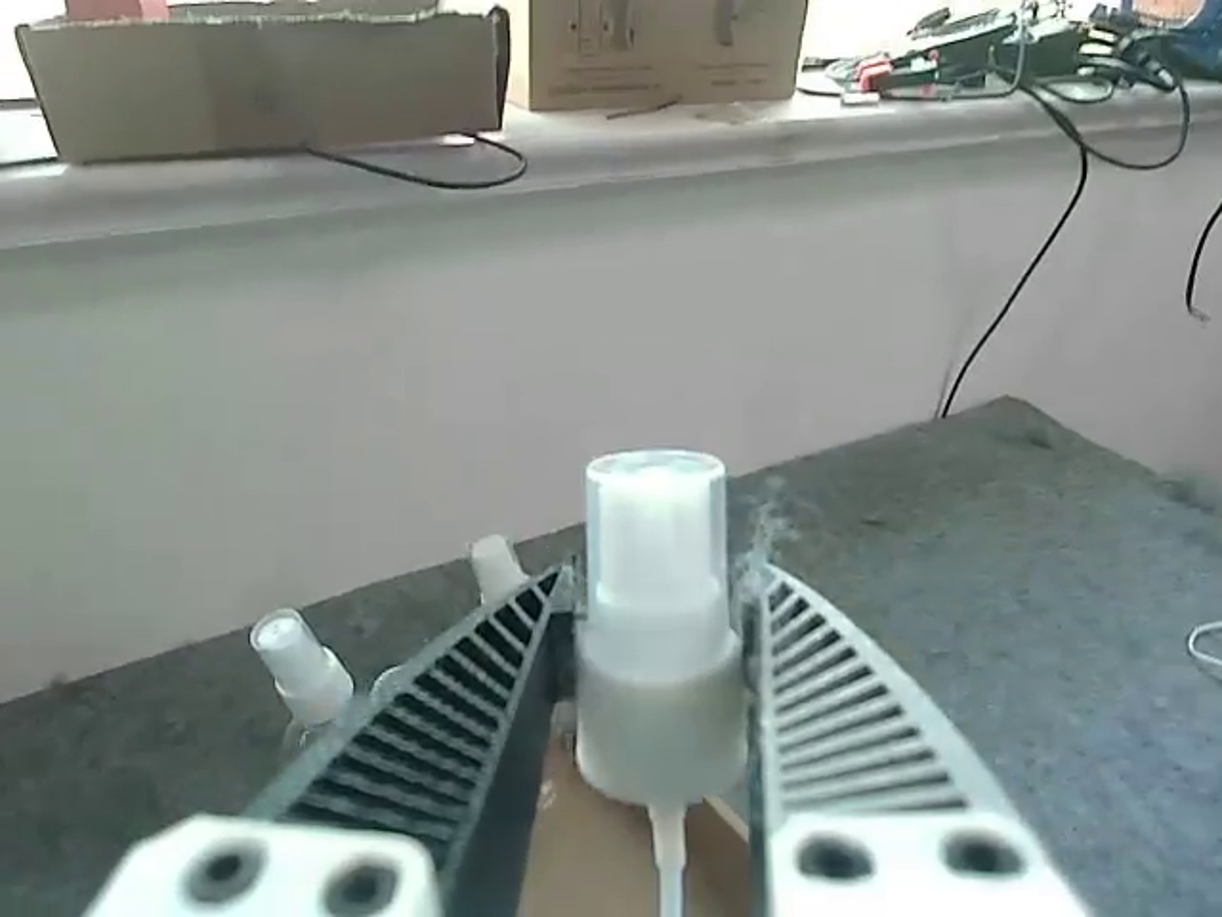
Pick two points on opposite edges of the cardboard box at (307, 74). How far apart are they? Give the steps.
Physical size ~ 17.7 cm
Edge pixels: (34, 89), (497, 64)
Size in pixels = sqrt((497 - 34)**2 + (89 - 64)**2) = 464 px
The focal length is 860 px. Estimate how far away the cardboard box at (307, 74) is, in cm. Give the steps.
Distance = focal length * physical size / size in pixels = 860 * 17.7 / 464 = 32.8 cm
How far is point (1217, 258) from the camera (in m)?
0.825
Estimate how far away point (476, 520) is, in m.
0.551
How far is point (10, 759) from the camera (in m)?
0.422
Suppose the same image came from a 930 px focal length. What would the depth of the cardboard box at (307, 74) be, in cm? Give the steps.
Distance = focal length * physical size / size in pixels = 930 * 17.7 / 464 = 35.5 cm
